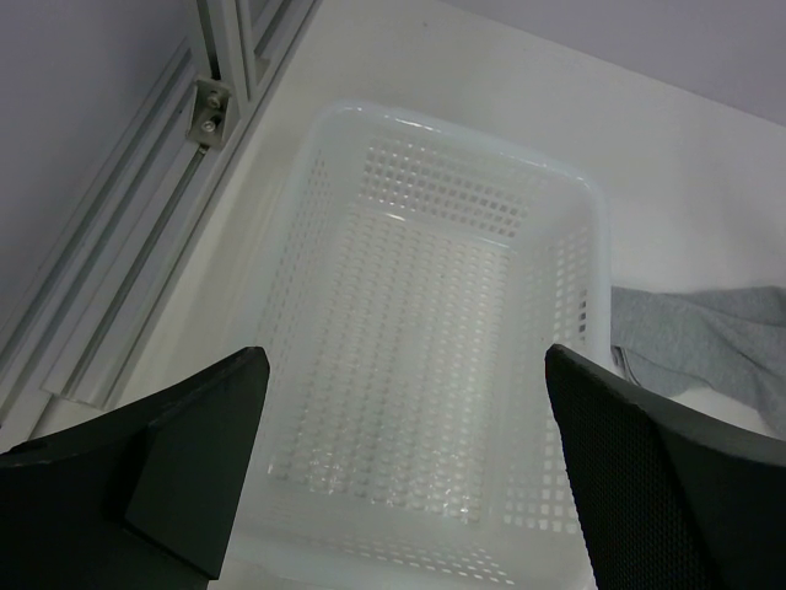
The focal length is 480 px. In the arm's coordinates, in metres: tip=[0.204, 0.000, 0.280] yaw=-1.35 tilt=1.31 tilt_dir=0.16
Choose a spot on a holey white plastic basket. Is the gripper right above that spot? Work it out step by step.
Holey white plastic basket: pixel (432, 251)
Where the gripper would land: (335, 454)
Error right in the image ~ 0.083 m
Error up in the image ~ 0.192 m
Image right, in the arm's axes = (cos(yaw), sin(yaw)) = (cos(-1.35), sin(-1.35)) = (0.219, -0.976)
Image up, in the arm's axes = (-sin(yaw), cos(yaw)) = (0.976, 0.219)
Move = error right * image right + error up * image up = 0.083 * (0.219, -0.976) + 0.192 * (0.976, 0.219) = (0.206, -0.039) m
Goal = tip + move = (0.204, 0.000) + (0.206, -0.039) = (0.410, -0.039) m
Length of the move = sqrt(0.206**2 + (-0.039)**2) = 0.210 m
Lined up (within 0.02 m)? 0.210 >= 0.02, so no
